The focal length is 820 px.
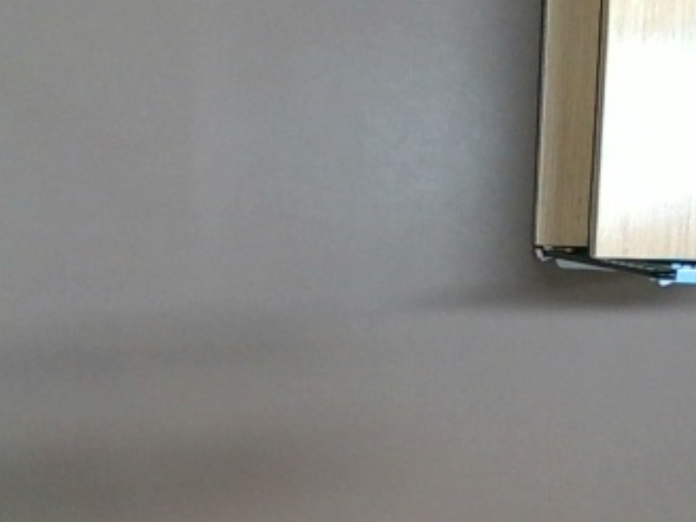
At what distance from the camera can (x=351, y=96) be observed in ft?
2.030

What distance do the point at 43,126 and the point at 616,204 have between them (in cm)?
41.3

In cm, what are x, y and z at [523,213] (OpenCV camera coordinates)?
(13.2, -3.5, 62.2)

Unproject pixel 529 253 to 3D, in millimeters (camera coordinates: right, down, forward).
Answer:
(138, -5, 623)

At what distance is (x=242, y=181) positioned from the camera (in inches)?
24.44

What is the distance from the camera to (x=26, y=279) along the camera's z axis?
0.623m

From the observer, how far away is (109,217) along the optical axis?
62.1 centimetres

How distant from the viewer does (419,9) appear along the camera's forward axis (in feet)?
2.022

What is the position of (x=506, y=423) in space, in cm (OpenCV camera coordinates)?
(12.3, 12.7, 62.8)

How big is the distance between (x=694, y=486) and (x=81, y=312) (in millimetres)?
498

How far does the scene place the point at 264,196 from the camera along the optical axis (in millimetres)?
621

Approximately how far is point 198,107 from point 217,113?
15 millimetres

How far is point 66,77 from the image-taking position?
0.618 meters

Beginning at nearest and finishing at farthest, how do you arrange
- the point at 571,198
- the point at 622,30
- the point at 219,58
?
the point at 622,30, the point at 571,198, the point at 219,58

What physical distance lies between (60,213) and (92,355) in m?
0.110

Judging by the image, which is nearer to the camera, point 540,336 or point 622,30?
point 622,30

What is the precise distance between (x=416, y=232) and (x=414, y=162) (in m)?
0.052

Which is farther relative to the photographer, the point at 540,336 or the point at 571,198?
the point at 540,336

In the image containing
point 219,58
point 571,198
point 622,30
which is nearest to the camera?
point 622,30

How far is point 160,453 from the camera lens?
24.70 inches

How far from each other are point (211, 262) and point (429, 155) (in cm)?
18.2

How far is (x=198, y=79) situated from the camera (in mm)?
618
